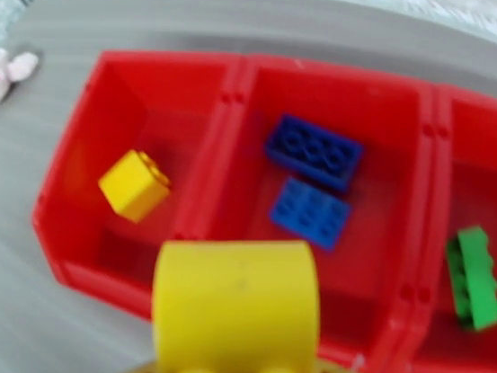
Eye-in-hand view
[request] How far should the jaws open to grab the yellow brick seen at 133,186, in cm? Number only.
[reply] 4.5
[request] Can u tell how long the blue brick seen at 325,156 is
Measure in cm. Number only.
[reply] 6.3
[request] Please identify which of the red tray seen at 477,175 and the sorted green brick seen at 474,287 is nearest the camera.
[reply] sorted green brick
